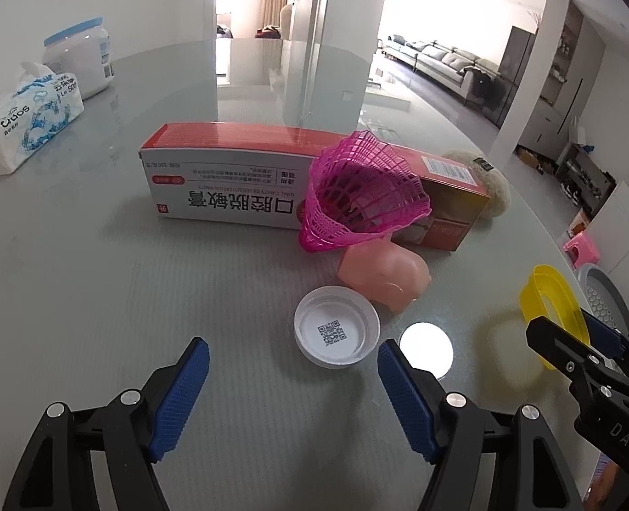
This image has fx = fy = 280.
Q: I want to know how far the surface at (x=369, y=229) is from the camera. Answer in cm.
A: 15.2 centimetres
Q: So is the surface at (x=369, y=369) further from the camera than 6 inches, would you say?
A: no
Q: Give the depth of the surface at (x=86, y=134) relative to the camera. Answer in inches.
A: 9.2 inches
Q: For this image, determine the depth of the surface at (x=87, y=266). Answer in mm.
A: 131 millimetres
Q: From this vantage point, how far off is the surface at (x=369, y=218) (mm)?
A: 151 millimetres
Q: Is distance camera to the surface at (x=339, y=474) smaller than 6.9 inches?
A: yes
